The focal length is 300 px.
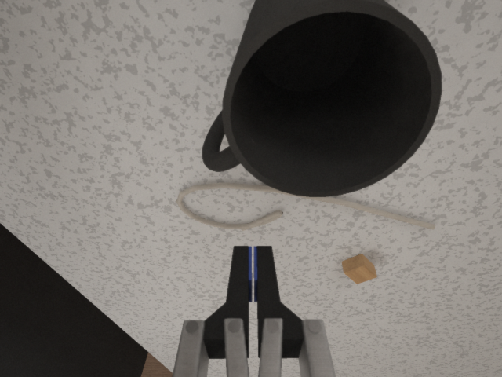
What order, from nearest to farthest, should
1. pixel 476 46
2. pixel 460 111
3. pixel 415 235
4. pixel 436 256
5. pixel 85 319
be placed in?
pixel 476 46 → pixel 460 111 → pixel 415 235 → pixel 436 256 → pixel 85 319

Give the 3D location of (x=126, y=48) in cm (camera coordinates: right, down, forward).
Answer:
(-8.4, -9.4, 19.9)

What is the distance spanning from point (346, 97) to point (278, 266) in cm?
23.3

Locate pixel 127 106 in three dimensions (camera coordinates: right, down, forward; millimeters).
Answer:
(-96, -63, 229)

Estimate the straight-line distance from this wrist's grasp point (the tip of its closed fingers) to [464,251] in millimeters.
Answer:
285

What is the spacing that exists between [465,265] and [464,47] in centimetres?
24.8

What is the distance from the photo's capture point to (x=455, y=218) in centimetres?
28.1

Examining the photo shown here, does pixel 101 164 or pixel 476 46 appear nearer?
pixel 476 46

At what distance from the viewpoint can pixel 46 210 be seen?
31.9 centimetres

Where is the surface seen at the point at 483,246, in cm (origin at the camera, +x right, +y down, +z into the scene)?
(24.0, 5.9, 30.5)

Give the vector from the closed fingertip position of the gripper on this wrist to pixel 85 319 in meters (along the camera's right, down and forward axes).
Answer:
(-0.372, 0.260, 0.522)

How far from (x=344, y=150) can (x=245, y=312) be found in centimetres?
8.7

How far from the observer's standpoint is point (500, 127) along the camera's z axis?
0.712 ft

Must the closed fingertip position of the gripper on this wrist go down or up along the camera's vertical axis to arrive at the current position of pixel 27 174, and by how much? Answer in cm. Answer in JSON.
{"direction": "up", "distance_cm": 4.7}

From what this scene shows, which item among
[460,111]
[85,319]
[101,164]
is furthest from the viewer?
[85,319]

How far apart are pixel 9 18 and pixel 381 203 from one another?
12.45 inches

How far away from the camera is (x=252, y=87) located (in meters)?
0.164

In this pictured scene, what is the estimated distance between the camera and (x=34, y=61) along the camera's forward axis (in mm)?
210

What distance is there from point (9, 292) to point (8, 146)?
383 millimetres

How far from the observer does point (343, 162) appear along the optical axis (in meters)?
0.139

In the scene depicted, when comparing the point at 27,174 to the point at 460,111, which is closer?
the point at 460,111

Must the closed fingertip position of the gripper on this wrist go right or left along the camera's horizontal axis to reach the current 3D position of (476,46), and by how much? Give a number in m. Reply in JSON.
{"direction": "right", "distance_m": 0.139}

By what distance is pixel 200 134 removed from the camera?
240mm

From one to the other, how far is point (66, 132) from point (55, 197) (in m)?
0.091

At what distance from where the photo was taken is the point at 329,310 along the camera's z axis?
0.419m

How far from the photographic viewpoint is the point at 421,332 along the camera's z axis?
17.45 inches

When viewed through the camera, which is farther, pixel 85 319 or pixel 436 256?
pixel 85 319
